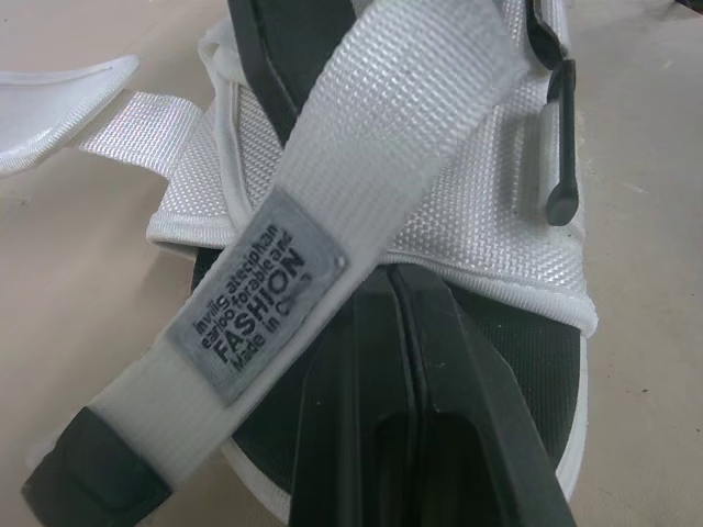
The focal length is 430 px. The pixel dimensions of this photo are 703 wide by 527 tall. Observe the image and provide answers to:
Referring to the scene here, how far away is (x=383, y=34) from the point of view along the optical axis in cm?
6.3

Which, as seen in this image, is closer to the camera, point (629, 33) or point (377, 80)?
point (377, 80)

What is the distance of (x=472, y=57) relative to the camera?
0.063m

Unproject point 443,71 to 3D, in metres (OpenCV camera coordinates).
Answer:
(0.014, -0.028, 0.063)

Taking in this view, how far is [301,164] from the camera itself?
0.211 feet

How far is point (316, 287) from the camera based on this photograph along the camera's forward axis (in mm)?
65

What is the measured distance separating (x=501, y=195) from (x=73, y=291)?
133mm

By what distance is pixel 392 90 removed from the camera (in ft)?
0.207

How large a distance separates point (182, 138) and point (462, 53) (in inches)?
3.59

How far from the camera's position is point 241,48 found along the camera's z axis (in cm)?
7.8

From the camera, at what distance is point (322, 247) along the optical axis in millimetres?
64

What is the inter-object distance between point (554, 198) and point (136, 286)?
0.408 ft

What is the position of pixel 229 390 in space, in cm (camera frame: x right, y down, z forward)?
(-1.9, 2.0, 6.8)

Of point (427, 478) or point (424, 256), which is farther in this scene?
point (424, 256)

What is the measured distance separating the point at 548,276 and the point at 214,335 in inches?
2.97

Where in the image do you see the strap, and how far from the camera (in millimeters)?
(374, 142), 63 millimeters

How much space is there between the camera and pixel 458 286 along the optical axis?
0.095 meters

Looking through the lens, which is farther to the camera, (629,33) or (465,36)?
(629,33)
